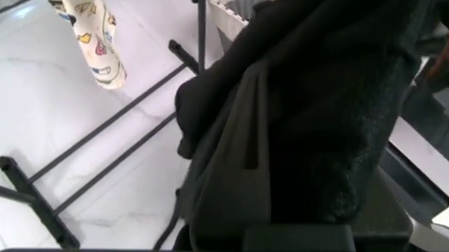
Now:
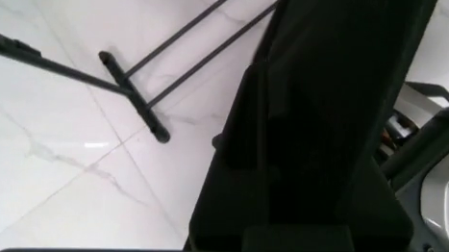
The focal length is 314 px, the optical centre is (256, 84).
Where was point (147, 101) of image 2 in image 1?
[54, 207]
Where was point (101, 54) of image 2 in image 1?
[0, 159]
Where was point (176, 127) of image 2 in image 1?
[87, 233]
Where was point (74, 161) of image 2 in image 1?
out of view
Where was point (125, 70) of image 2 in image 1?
[29, 175]
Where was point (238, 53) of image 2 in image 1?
[157, 147]
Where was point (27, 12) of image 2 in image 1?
out of view
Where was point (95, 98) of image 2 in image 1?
out of view
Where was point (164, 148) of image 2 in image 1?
out of view
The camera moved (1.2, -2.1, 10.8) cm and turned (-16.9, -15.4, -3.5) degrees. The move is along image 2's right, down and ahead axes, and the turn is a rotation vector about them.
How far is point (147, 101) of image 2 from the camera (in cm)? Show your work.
Match in image 1: (54, 207)
Lens distortion: too large to triangulate
Estimated depth ≈ 108.0 cm
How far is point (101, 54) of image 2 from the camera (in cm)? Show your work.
Match in image 1: (0, 159)
Lens distortion: too large to triangulate
Estimated depth ≈ 109.7 cm
